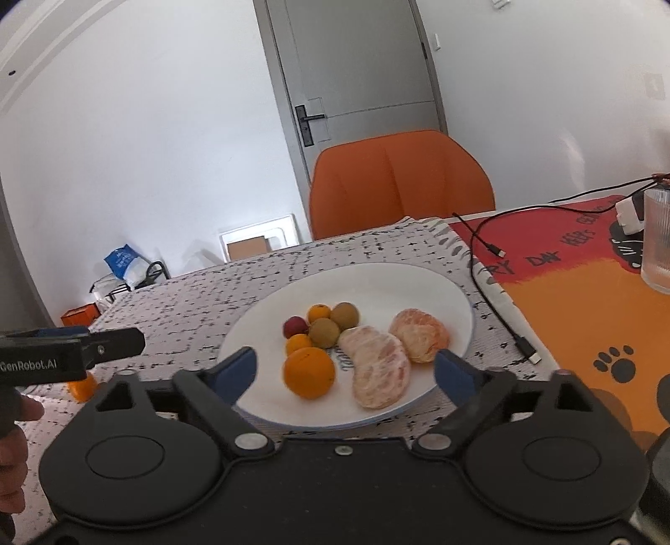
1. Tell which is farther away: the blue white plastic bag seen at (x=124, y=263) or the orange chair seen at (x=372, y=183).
The blue white plastic bag.
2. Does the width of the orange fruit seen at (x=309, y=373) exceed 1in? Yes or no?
Yes.
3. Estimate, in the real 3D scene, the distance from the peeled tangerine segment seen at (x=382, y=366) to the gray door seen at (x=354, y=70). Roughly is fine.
67in.
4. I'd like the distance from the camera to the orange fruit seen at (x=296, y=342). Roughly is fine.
10in.
